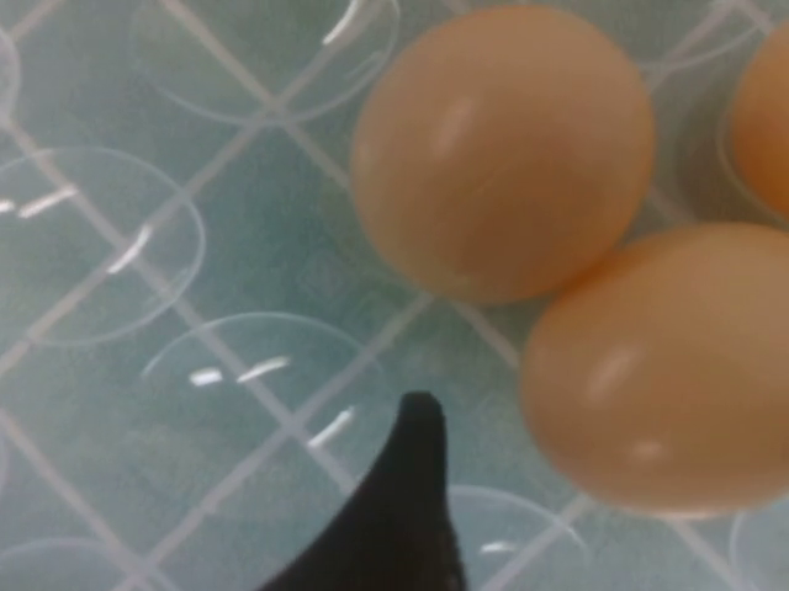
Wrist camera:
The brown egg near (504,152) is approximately 0.04 metres in width.
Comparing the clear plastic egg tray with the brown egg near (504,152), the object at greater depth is the clear plastic egg tray.
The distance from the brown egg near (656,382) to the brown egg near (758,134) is 0.05 metres.
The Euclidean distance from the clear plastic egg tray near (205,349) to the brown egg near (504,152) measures 0.07 metres.
